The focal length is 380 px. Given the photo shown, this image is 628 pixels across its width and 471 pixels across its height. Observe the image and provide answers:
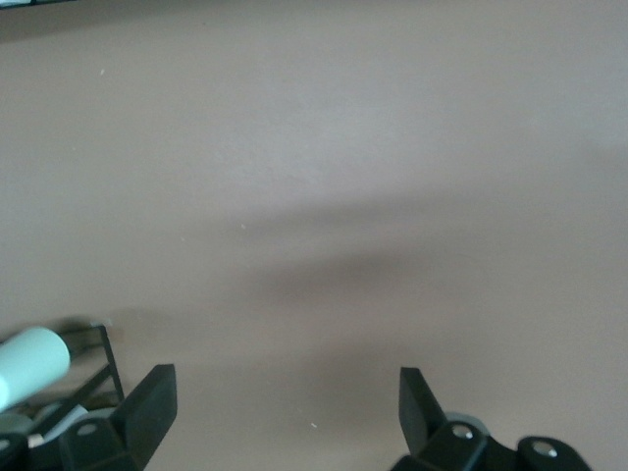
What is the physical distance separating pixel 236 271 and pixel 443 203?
308mm

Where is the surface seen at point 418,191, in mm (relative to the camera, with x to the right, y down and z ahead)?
(142, -63, 529)

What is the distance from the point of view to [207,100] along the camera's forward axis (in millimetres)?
508

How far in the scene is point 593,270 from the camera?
548 mm

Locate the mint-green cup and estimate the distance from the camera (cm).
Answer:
(28, 361), 44.4 cm

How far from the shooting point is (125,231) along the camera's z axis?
538 mm

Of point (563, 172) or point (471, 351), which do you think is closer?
point (563, 172)

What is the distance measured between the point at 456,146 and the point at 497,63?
119 millimetres

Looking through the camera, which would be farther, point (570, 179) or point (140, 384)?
point (570, 179)

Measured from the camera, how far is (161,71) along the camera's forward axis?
19.75 inches

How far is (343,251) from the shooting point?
54.4cm

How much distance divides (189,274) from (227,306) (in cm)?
7.2

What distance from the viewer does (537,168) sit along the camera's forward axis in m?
0.523

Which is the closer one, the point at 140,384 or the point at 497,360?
the point at 140,384

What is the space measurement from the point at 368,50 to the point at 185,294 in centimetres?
42.4

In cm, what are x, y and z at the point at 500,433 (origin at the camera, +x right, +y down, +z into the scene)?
(29.0, 30.9, 59.2)

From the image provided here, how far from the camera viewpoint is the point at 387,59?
0.499 meters

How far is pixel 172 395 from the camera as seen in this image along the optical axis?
147mm
